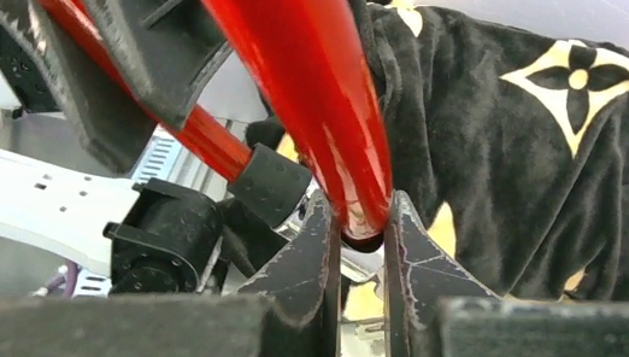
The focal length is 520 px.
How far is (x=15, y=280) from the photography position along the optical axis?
51.9 cm

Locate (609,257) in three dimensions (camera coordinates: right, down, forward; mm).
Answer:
(280, 76, 471)

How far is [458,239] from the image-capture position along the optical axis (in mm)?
449

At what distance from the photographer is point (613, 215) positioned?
45.9cm

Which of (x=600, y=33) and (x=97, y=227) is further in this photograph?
(x=600, y=33)

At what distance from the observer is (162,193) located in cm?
43.1

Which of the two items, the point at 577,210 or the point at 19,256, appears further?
the point at 19,256

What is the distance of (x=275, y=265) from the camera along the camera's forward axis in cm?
9.4

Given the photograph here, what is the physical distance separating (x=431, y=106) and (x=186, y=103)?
356mm

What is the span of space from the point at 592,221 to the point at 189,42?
0.428 metres

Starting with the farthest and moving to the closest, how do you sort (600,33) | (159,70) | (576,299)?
(600,33) → (576,299) → (159,70)

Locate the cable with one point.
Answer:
[262, 7]

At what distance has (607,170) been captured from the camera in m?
0.458

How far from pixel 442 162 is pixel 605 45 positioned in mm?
240

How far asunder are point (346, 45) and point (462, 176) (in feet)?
1.319

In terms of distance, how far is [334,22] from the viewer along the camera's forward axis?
68 mm

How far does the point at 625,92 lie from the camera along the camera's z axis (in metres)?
0.470

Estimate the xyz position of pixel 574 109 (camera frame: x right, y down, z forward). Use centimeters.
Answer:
(25.1, -6.6, 47.5)
